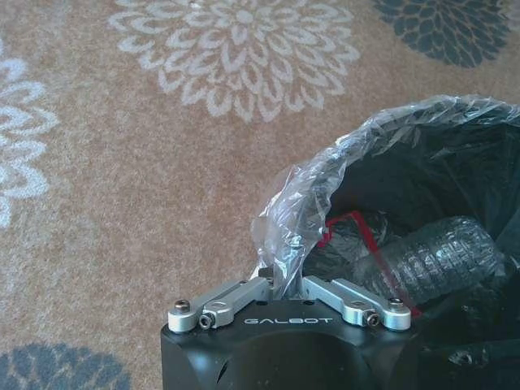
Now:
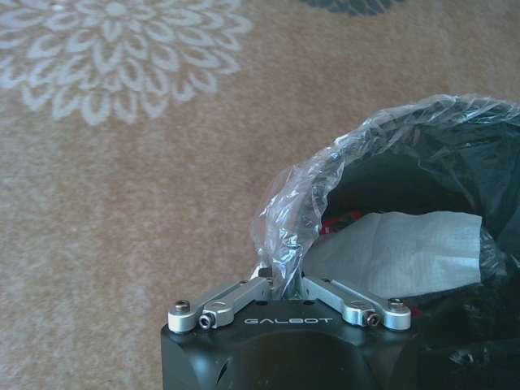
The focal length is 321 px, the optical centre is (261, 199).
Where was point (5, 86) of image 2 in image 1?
[145, 67]
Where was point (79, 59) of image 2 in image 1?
[209, 55]
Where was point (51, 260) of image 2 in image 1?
[166, 230]
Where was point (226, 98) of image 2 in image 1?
[330, 117]
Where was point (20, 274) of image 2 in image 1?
[139, 237]
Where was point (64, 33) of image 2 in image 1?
[199, 30]
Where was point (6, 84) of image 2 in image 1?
[146, 65]
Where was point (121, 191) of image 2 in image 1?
[232, 181]
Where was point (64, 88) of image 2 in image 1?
[194, 78]
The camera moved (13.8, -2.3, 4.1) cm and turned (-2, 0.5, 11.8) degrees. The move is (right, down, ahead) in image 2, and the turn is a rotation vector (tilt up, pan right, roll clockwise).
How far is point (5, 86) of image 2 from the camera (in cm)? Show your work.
Match in image 1: (145, 67)
Lens distortion: small
Without the rotation = (145, 67) rotated by (2, -0.5, -11.8) degrees = (114, 81)
Shift in x = 114 - 5 = 109 px
Pixels from centre = 114 - 261 = -147 px
Depth = (focal length * move right - pixels from centre * move ahead) / shift = (321 * 13.8 - (-147) * 4.1) / 109 = (4429.8 - (-602.7)) / 109 = 5032.5 / 109 = 46.2 cm
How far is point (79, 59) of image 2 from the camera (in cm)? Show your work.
Match in image 1: (209, 55)
Lens distortion: small
Without the rotation = (209, 55) rotated by (2, -0.5, -11.8) degrees = (175, 55)
Shift in x = 175 - 79 = 96 px
Pixels from centre = 175 - 261 = -86 px
Depth = (focal length * move right - pixels from centre * move ahead) / shift = (321 * 13.8 - (-86) * 4.1) / 96 = (4429.8 - (-352.6)) / 96 = 4782.4 / 96 = 49.8 cm
